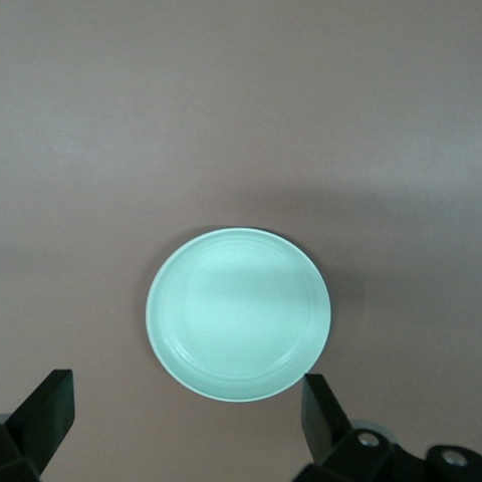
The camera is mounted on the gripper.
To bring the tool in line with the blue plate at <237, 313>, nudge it right.
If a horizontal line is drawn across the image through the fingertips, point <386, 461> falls below it.
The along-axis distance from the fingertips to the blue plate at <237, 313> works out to 28 cm.
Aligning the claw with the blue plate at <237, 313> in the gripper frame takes 4 cm right and 4 cm down.
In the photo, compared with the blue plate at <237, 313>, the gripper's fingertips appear lower.
